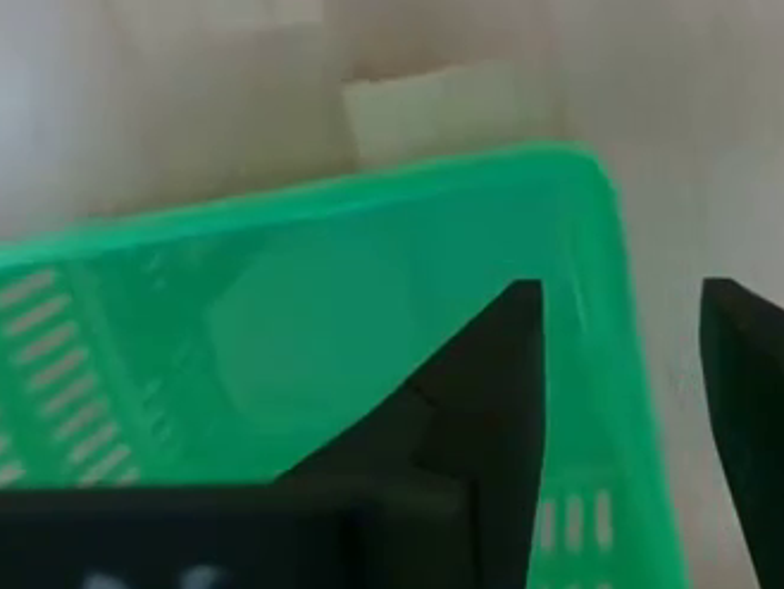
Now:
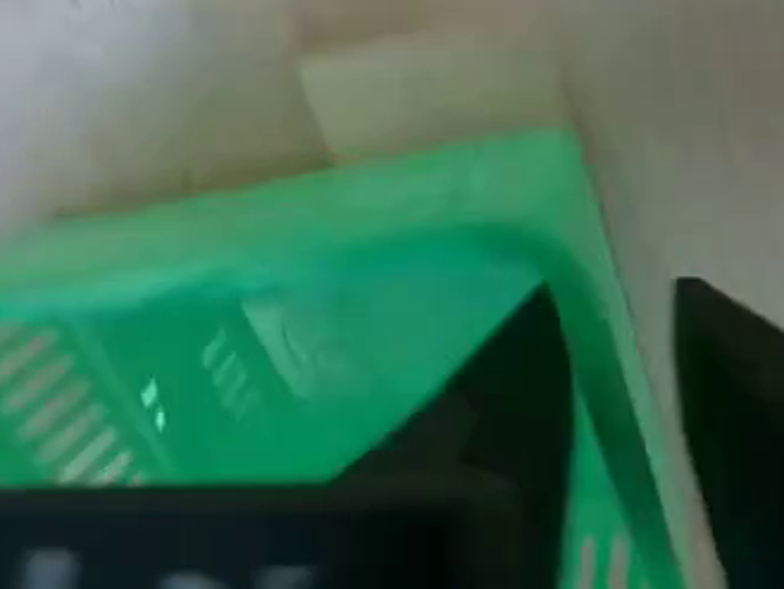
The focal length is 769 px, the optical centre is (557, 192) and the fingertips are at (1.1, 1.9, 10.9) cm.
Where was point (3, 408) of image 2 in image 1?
[31, 385]
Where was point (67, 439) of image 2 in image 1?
[79, 423]
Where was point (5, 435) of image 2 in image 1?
[31, 409]
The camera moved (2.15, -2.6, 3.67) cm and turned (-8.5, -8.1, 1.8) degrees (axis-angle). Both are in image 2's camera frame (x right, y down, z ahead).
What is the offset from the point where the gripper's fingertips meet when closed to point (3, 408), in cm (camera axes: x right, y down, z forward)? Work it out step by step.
Same point in image 1: (31, 385)
Lens distortion: small
Without the rotation = (31, 385) rotated by (8.5, 8.1, -1.8) degrees = (192, 270)
Shift in x = 192 − 3 = 189 px
Pixels from centre = 192 − 557 = -365 px
Depth = (focal length × move right − pixels from centre × move ahead) / shift = (769 × 2.15 − (-365) × 3.67) / 189 = (1653.35 − (-1339.55)) / 189 = 2992.9 / 189 = 15.8 cm
Right of the camera = (x − centre x) × depth / focal length = (3 − 557) × 15.8 / 769 = -11.4 cm
Down from the camera = (y − centre y) × depth / focal length = (408 − 192) × 15.8 / 769 = 4.4 cm
Offset = (right, down, depth) − fingertips = (-11.4, 4.4, 15.8) − (1.1, 1.9, 10.9) = (-12.5, 2.5, 4.9) cm
Is that point where the fingertips would close? no
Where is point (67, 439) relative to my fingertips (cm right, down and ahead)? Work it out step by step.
Same point in image 1: (79, 423)
Lens distortion: small
Without the rotation = (79, 423) rotated by (8.5, 8.1, -1.8) degrees = (236, 303)
Shift in x = 236 − 67 = 169 px
Pixels from centre = 236 − 557 = -321 px
Depth = (focal length × move right − pixels from centre × move ahead) / shift = (769 × 2.15 − (-321) × 3.67) / 169 = (1653.35 − (-1178.07)) / 169 = 2831.42 / 169 = 16.8 cm
Right of the camera ≈ -10.9 cm
Down from the camera ≈ 5.4 cm
Offset = (right, down, depth) − fingertips = (-10.9, 5.4, 16.8) − (1.1, 1.9, 10.9) = (-12.0, 3.5, 5.9) cm
Is that point where the fingertips would close? no
